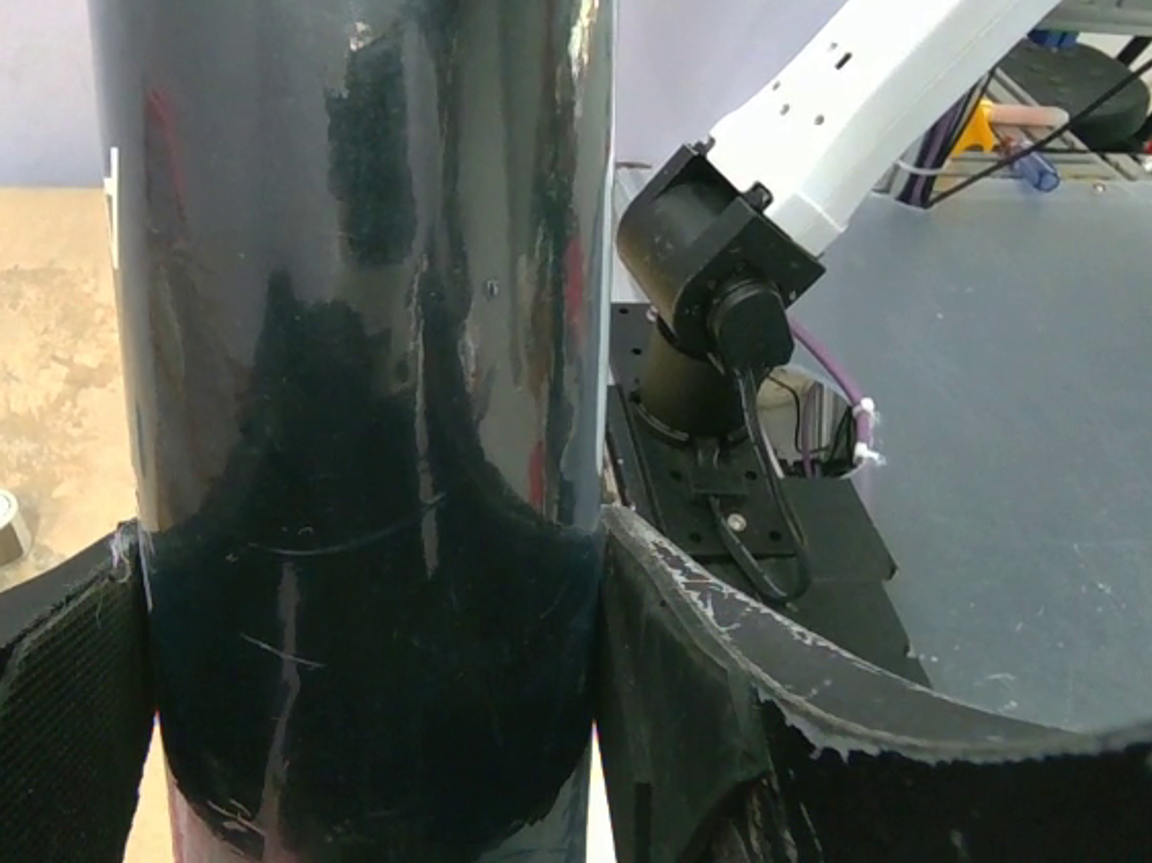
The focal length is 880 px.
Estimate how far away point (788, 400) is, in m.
0.49
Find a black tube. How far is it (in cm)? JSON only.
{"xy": [353, 27], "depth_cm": 8.2}
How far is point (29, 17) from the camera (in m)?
0.62
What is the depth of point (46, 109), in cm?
65.9
